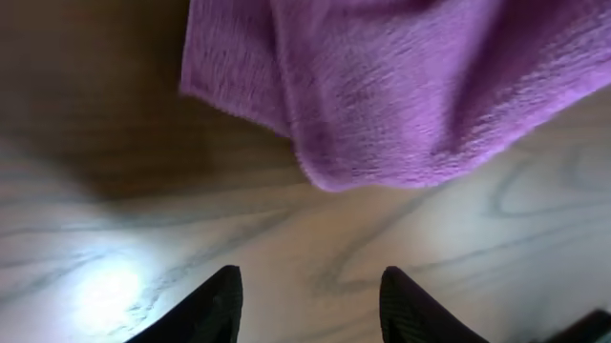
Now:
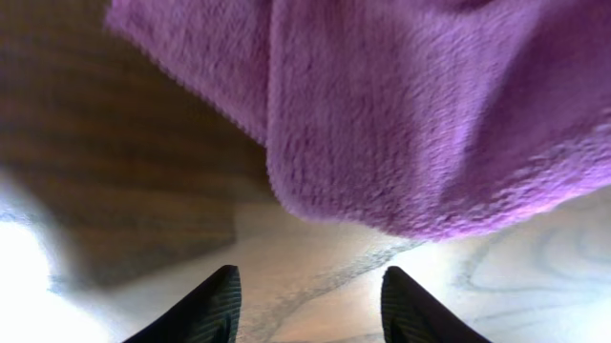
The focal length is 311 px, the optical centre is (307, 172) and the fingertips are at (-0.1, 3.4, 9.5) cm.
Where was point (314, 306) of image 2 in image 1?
[364, 251]
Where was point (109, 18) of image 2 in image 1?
[180, 88]
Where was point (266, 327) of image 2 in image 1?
[330, 274]
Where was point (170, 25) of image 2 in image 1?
[216, 78]
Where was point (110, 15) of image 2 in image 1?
[180, 86]
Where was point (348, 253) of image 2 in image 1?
[383, 206]
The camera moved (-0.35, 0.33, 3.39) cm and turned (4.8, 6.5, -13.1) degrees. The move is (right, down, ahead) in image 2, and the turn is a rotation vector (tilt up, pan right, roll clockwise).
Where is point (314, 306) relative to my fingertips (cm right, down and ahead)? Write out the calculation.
Same point in image 1: (364, 251)
Lens distortion: small
With the camera's turn undone = (364, 251) rotated by (-4.8, -6.5, 13.1) degrees = (307, 285)
Disparity in y = 285 − 306 = -21 px
Pixels from centre = 285 − 172 = 113 px
Depth = (focal length × move down − pixels from centre × move ahead) ÷ disparity = (311 × 0.33 − 113 × 3.39) ÷ (-21) = (102.63 − 383.07) ÷ (-21) = -280.44 ÷ (-21) = 13.4 cm
Right of the camera = (x − centre x) × depth ÷ focal length = (314 − 307) × 13.4 ÷ 311 = 0.3 cm
Down from the camera = (y − centre y) × depth ÷ focal length = (306 − 172) × 13.4 ÷ 311 = 5.8 cm
Offset = (right, down, depth) − fingertips = (0.3, 5.8, 13.4) − (-0.1, 3.4, 9.5) = (0.4, 2.4, 3.9) cm
Is that point where the fingertips would close? no
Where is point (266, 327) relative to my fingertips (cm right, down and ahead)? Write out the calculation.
Same point in image 1: (330, 274)
Lens distortion: small
With the camera's turn undone = (330, 274) rotated by (-4.8, -6.5, 13.1) degrees = (268, 302)
Disparity in y = 302 − 327 = -25 px
Pixels from centre = 302 − 172 = 130 px
Depth = (focal length × move down − pixels from centre × move ahead) ÷ disparity = (311 × 0.33 − 130 × 3.39) ÷ (-25) = (102.63 − 440.7) ÷ (-25) = -338.07 ÷ (-25) = 13.5 cm
Right of the camera = (x − centre x) × depth ÷ focal length = (266 − 307) × 13.5 ÷ 311 = -1.8 cm
Down from the camera = (y − centre y) × depth ÷ focal length = (327 − 172) × 13.5 ÷ 311 = 6.7 cm
Offset = (right, down, depth) − fingertips = (-1.8, 6.7, 13.5) − (-0.1, 3.4, 9.5) = (-1.7, 3.3, 4.0) cm
Is that point where the fingertips would close? no
